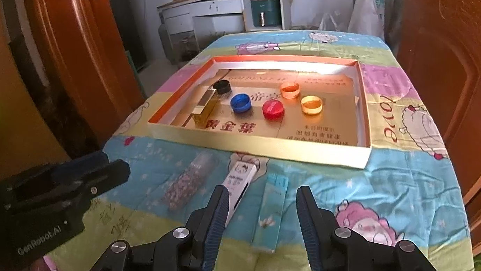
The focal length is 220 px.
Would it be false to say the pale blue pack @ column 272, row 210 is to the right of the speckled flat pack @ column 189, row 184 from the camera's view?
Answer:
no
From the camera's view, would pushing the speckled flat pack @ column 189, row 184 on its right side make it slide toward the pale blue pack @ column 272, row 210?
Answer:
no
